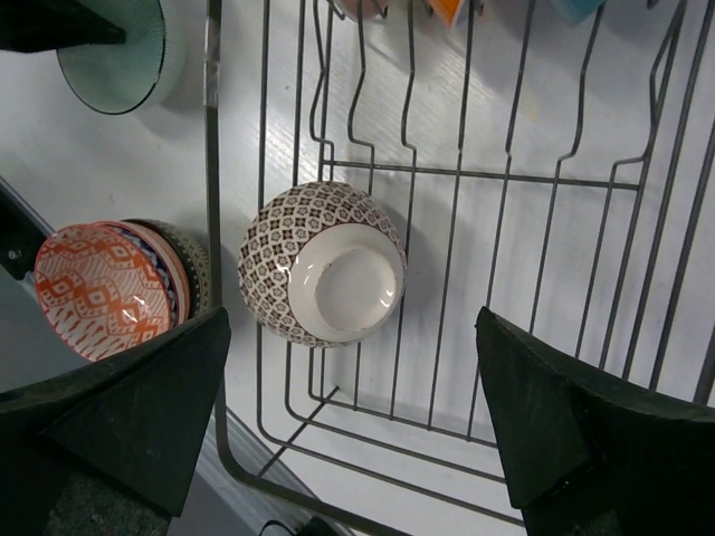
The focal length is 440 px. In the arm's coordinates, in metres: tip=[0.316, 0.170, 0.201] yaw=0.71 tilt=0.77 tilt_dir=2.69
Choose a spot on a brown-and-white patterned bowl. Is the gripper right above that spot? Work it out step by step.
Brown-and-white patterned bowl: at (321, 256)
Where the gripper would land: (452, 248)
Offset right in the image ~ -0.052 m
Offset up in the image ~ 0.007 m
Image right, in the arm's axes = (cos(yaw), sin(yaw)) = (cos(0.71), sin(0.71)) = (0.758, 0.652)
Image up, in the arm's axes = (-sin(yaw), cos(yaw)) = (-0.652, 0.758)
Move = offset right * image right + offset up * image up = -0.052 * (0.758, 0.652) + 0.007 * (-0.652, 0.758) = (-0.044, -0.029) m
Goal = tip + move = (0.316, 0.170) + (-0.044, -0.029) = (0.272, 0.141) m
Length of the move = sqrt((-0.044)**2 + (-0.029)**2) = 0.053 m
Lined up (within 0.02 m)? 0.053 >= 0.02, so no
